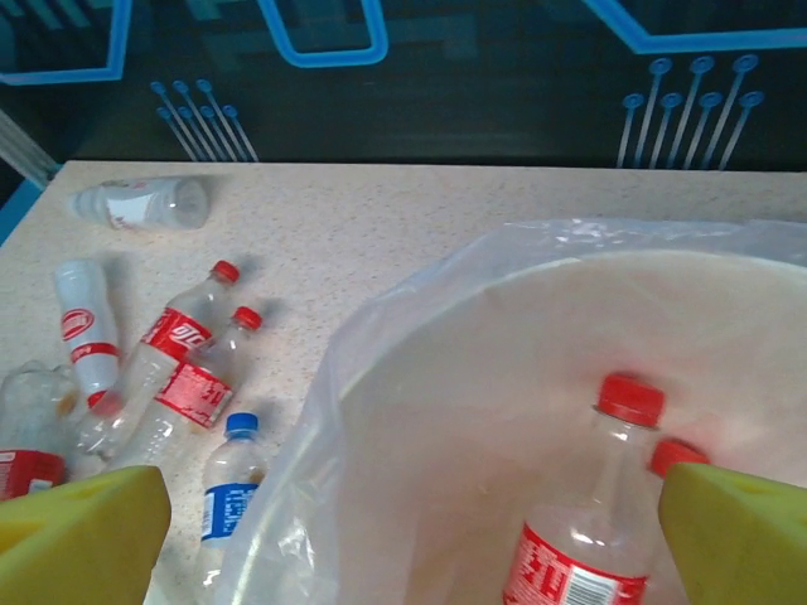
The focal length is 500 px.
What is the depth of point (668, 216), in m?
0.538
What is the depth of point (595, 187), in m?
0.578
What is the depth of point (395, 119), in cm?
60.8
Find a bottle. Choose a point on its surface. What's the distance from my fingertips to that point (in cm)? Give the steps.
Where the fingertips would meet: pixel (412, 490), depth ≈ 9.3 cm
Bottle: pixel (174, 202), depth ≈ 62.6 cm
Forward = object depth − fingertip depth = 62.6 − 9.3 = 53.3 cm
Right of the fingertips ≈ -29.6 cm
Down from the fingertips ≈ -16.9 cm
Straight-line distance = √(forward² + right² + down²) = √(53.3² + (-29.6)² + (-16.9)²) = 63.3 cm
